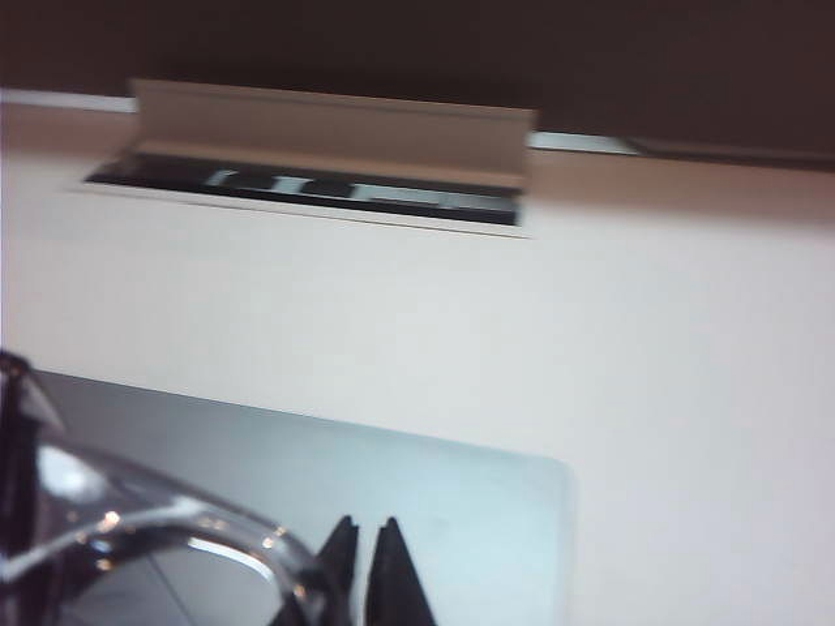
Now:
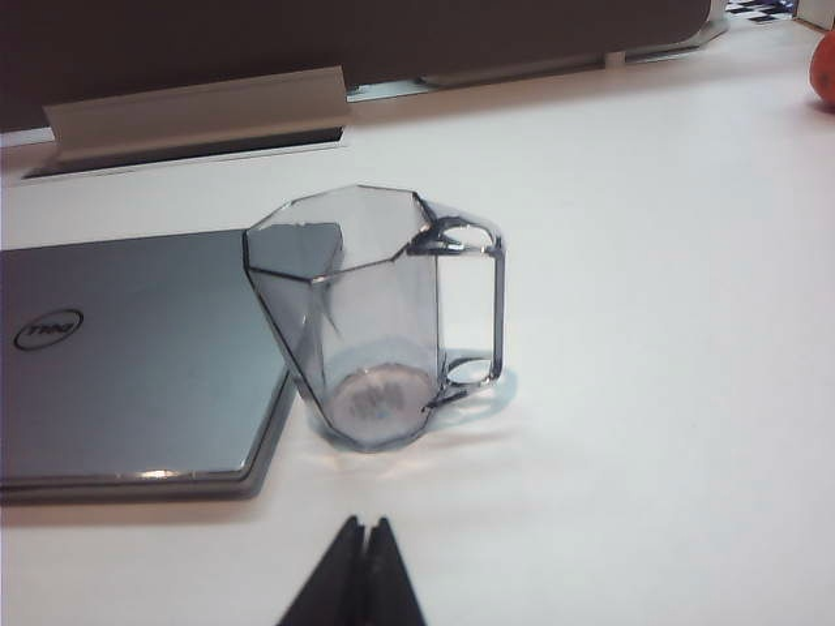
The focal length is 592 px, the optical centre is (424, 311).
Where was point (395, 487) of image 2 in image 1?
out of view
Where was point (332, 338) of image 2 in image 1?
out of view
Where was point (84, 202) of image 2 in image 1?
[164, 258]
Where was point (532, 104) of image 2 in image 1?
[790, 225]
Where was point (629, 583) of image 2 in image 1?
out of view
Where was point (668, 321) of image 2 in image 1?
out of view
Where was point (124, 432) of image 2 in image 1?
out of view
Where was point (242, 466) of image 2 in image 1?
out of view
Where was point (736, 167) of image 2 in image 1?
out of view
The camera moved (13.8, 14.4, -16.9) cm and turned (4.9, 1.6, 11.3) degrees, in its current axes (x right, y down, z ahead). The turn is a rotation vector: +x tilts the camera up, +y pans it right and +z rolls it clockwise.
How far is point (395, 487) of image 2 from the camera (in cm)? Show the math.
Same point in image 1: out of view, so can't triangulate
Estimated depth ≈ 25.8 cm
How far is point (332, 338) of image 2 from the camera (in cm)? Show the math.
Same point in image 1: out of view, so can't triangulate
Estimated depth ≈ 23.1 cm
